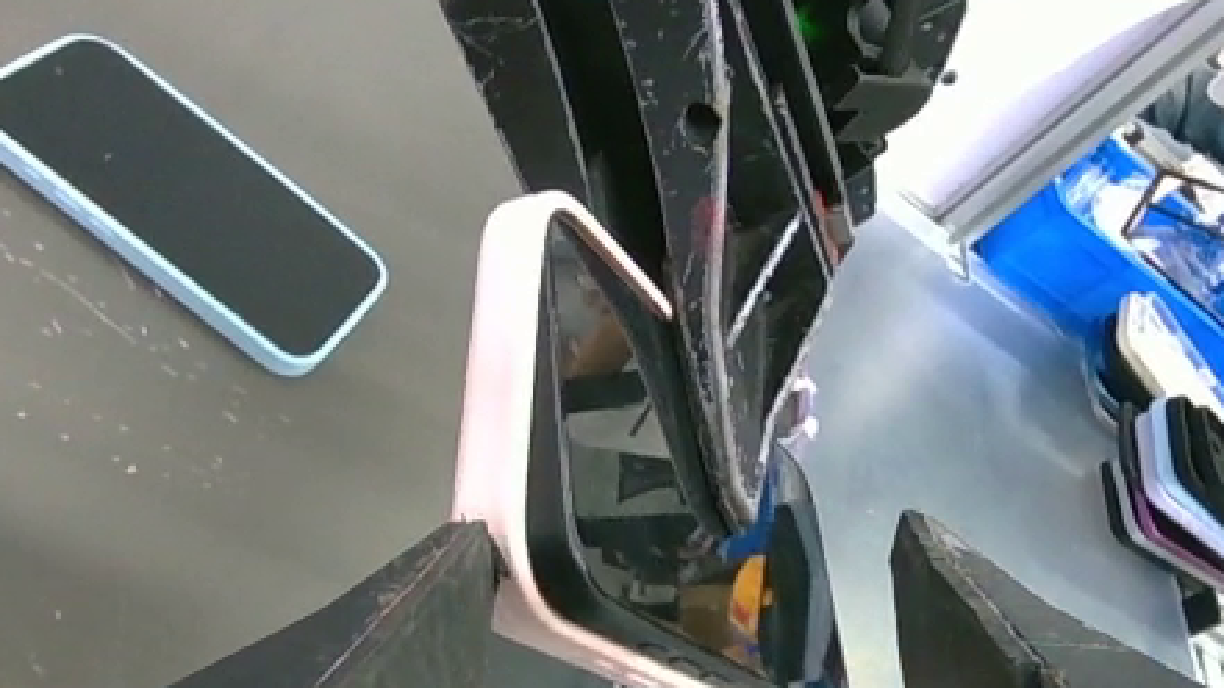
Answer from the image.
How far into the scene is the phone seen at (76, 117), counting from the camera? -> 15.5 in
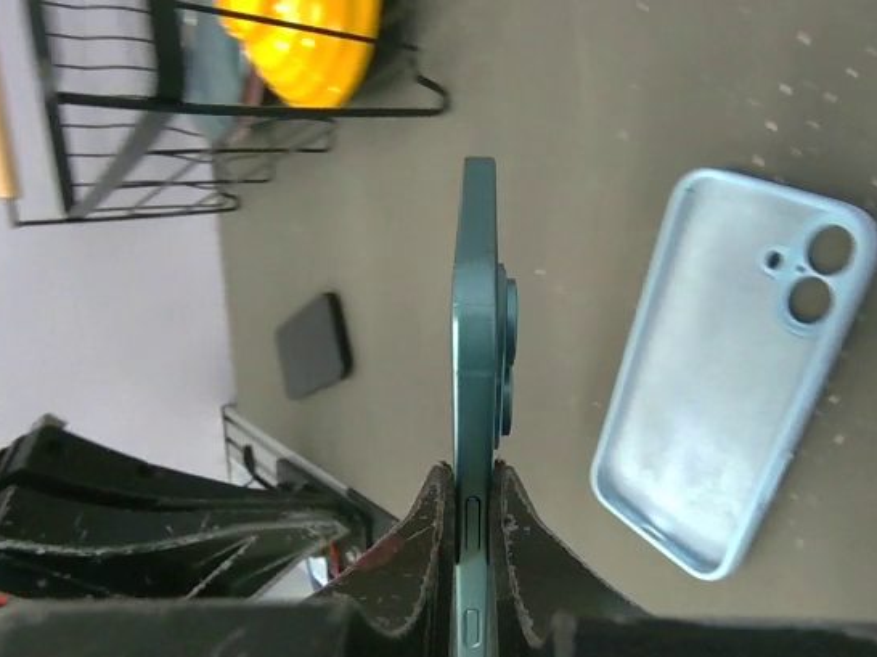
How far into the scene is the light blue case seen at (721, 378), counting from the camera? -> 9.7 in
